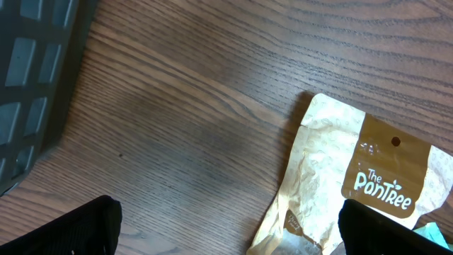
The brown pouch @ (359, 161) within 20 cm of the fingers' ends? yes
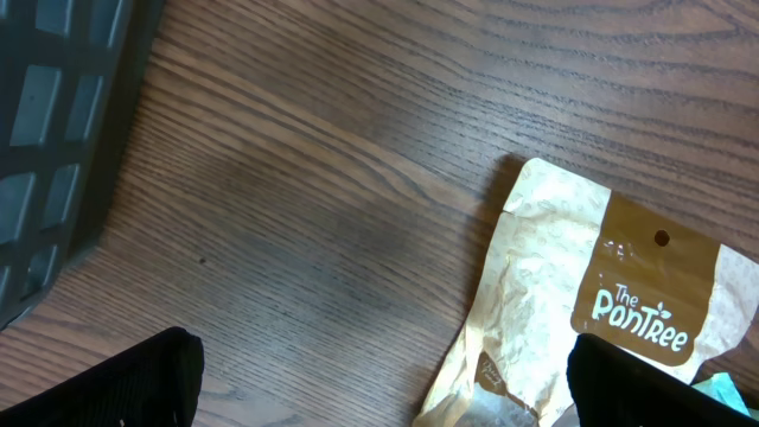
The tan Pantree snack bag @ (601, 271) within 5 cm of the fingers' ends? no
